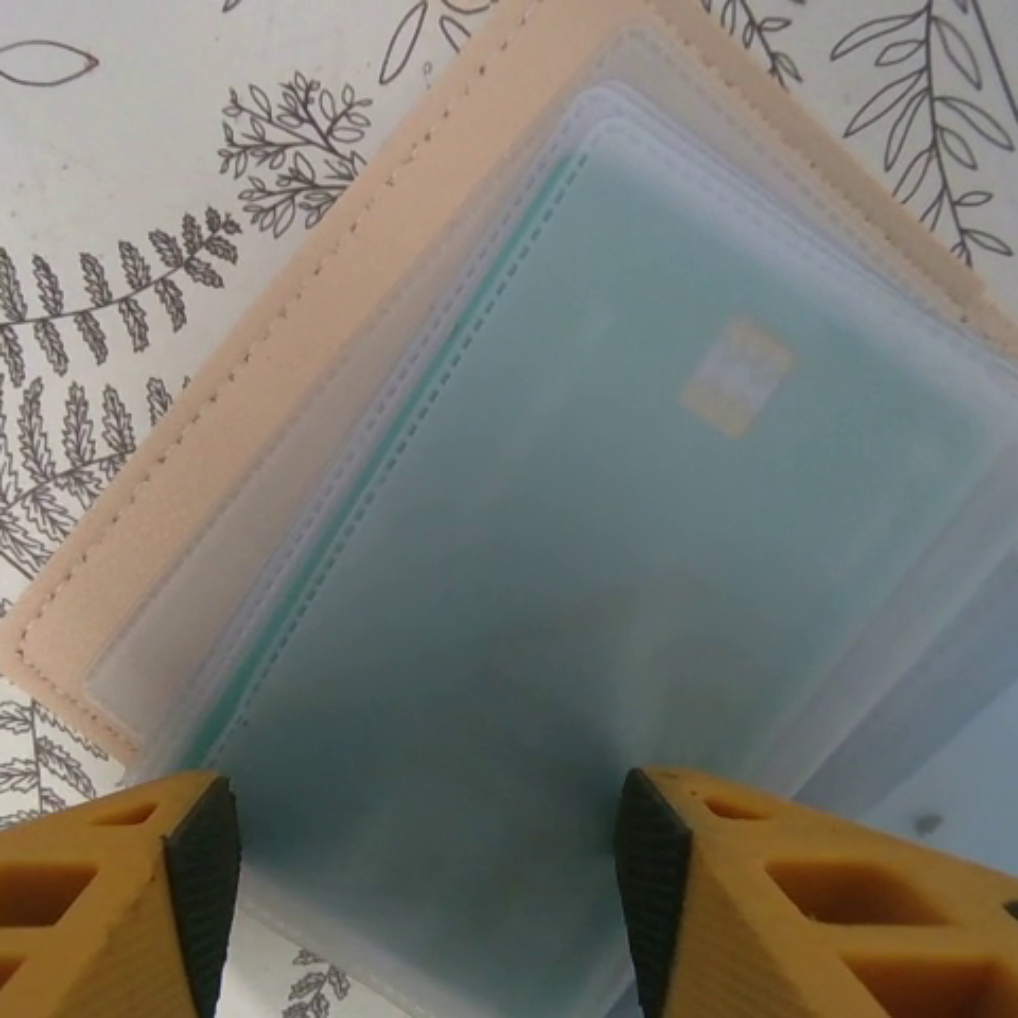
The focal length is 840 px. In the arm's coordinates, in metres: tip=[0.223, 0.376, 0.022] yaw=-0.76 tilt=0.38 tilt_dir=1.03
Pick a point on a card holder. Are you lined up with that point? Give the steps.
Card holder: pixel (272, 361)
Spot straight below the gripper: (432, 795)
Offset right in the picture ≈ -0.019 m
Offset up in the picture ≈ 0.051 m
Picture right, in the arm's axes = (cos(yaw), sin(yaw)) = (cos(-0.76), sin(-0.76)) = (0.725, -0.689)
Picture up, in the arm's axes = (-sin(yaw), cos(yaw)) = (0.689, 0.725)
Move = offset right × picture right + offset up × picture up = -0.019 × (0.725, -0.689) + 0.051 × (0.689, 0.725) = (0.021, 0.050) m
Goal = tip + move = (0.223, 0.376) + (0.021, 0.050) = (0.244, 0.426) m
Length of the move = √(0.021² + 0.050²) = 0.054 m
Lined up (within 0.02 m)? 0.054 ≥ 0.02, so no
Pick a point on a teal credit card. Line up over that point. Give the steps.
Teal credit card: pixel (656, 529)
Spot straight below the gripper: (432, 795)
Offset right in the picture ≈ 0.025 m
Offset up in the picture ≈ 0.032 m
Picture right, in the arm's axes = (cos(yaw), sin(yaw)) = (cos(-0.76), sin(-0.76)) = (0.725, -0.689)
Picture up, in the arm's axes = (-sin(yaw), cos(yaw)) = (0.689, 0.725)
Move = offset right × picture right + offset up × picture up = 0.025 × (0.725, -0.689) + 0.032 × (0.689, 0.725) = (0.040, 0.006) m
Goal = tip + move = (0.223, 0.376) + (0.040, 0.006) = (0.263, 0.382) m
Length of the move = √(0.040² + 0.006²) = 0.040 m
Lined up before the move (within 0.02 m)? 0.040 ≥ 0.02, so no
